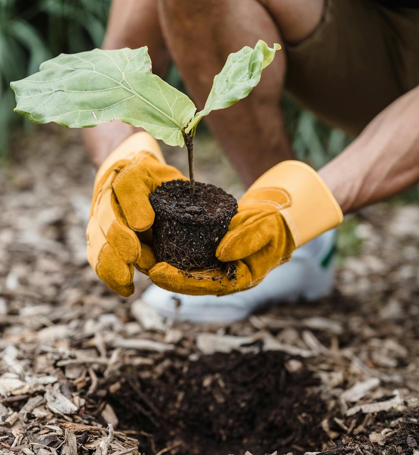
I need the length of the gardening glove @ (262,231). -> 235 millimetres
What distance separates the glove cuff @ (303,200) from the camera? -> 976 millimetres
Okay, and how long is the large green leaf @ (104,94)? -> 225 millimetres
